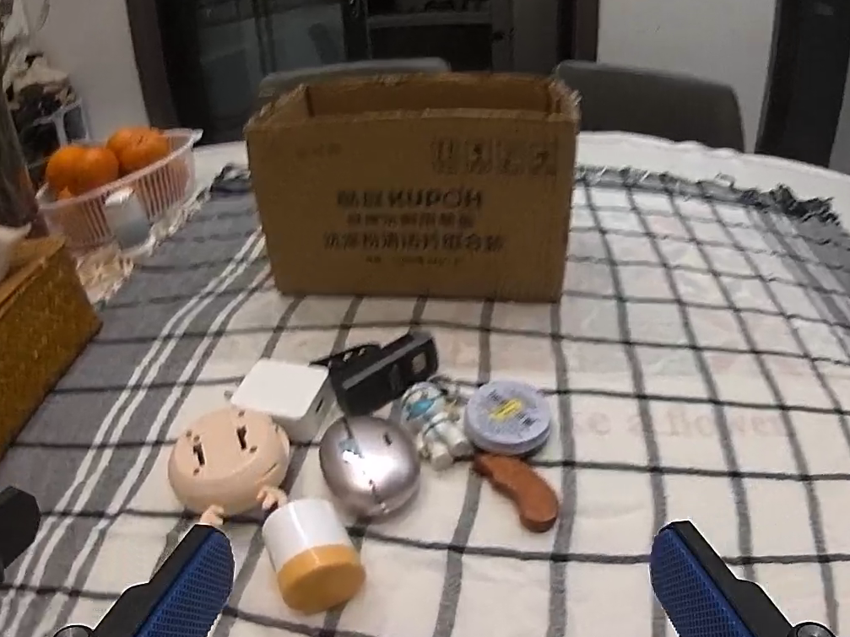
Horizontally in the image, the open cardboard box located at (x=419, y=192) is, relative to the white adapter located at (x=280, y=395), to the right.
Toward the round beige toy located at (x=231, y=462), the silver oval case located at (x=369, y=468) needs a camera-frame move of 7.1 centimeters left, 0.2 centimeters up and 0.5 centimeters back.
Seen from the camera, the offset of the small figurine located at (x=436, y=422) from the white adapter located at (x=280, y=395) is 9.3 centimeters right, 1.4 centimeters down and 1.6 centimeters back.
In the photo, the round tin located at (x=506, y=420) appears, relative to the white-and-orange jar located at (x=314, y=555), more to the right.
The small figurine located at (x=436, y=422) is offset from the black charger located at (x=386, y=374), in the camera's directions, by 3.1 centimeters right, 2.7 centimeters down and 2.8 centimeters back.
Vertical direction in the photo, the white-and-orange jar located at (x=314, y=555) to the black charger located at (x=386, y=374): up.
